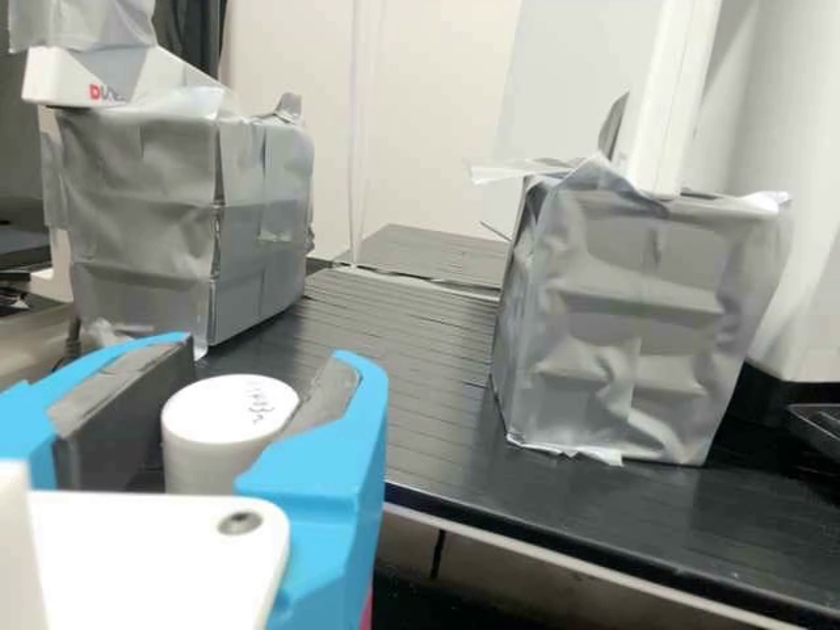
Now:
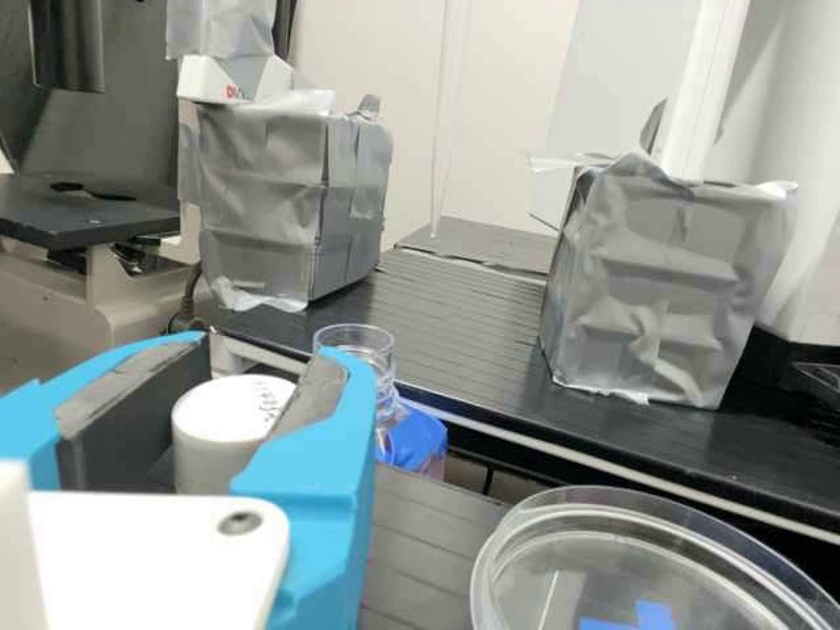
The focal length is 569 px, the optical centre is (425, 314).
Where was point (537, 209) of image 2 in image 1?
[487, 218]
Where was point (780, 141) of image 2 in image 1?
[761, 140]
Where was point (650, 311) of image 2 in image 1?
[620, 353]
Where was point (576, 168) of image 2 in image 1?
[526, 178]
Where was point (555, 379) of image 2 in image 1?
[510, 438]
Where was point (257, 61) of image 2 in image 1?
[132, 53]
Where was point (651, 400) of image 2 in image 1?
[625, 459]
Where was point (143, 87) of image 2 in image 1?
hidden
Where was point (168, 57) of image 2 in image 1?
[12, 49]
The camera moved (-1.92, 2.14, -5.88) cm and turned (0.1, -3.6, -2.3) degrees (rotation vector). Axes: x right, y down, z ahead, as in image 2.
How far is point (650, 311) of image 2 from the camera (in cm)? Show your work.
In image 1: (620, 353)
Lens distortion: small
With the camera's turn undone = (620, 353) rotated by (-0.1, 3.6, 2.3) degrees = (659, 364)
Disparity in y = 364 - 311 = 53 px
Pixels from centre = 364 - 314 = 50 px
Depth = (focal length · move down - pixels from centre · move ahead) / disparity = (569 · 2.14 - 50 · (-5.88)) / 53 = (1217.66 - (-294)) / 53 = 1511.66 / 53 = 28.5 cm
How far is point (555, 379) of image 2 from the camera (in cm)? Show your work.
In image 1: (510, 438)
Lens distortion: small
With the camera's turn undone = (510, 438) rotated by (-0.1, 3.6, 2.3) degrees = (542, 445)
Disparity in y = 445 - 379 = 66 px
Pixels from centre = 445 - 314 = 131 px
Depth = (focal length · move down - pixels from centre · move ahead) / disparity = (569 · 2.14 - 131 · (-5.88)) / 66 = (1217.66 - (-770.28)) / 66 = 1987.94 / 66 = 30.1 cm
